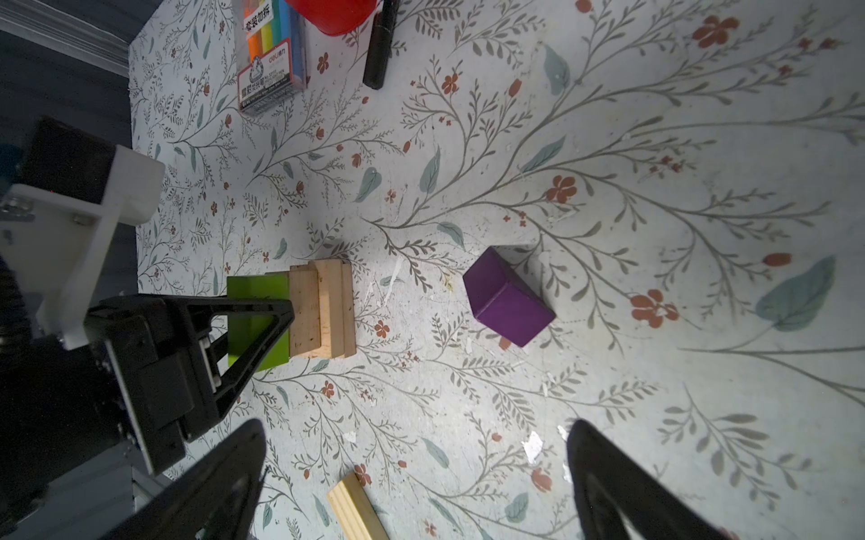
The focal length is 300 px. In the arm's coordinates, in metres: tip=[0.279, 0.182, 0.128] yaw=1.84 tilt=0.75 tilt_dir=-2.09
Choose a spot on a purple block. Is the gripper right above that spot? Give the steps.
Purple block: at (509, 308)
Where the gripper would land: (514, 353)
Gap right in the picture ~ 0.003 m
Gap up in the picture ~ 0.029 m
Picture right, in the arm's axes = (cos(yaw), sin(yaw)) = (cos(1.84), sin(1.84)) = (-0.266, 0.964)
Picture up, in the arm's axes = (-sin(yaw), cos(yaw)) = (-0.964, -0.266)
Move = gap right * picture right + gap up * picture up = 0.003 * (-0.266, 0.964) + 0.029 * (-0.964, -0.266) = (-0.029, -0.005) m
Goal = tip + move = (0.279, 0.182) + (-0.029, -0.005) = (0.250, 0.177) m
Distance to move = sqrt((-0.029)**2 + (-0.005)**2) = 0.029 m
Lined up (within 0.02 m)? 0.029 >= 0.02, so no
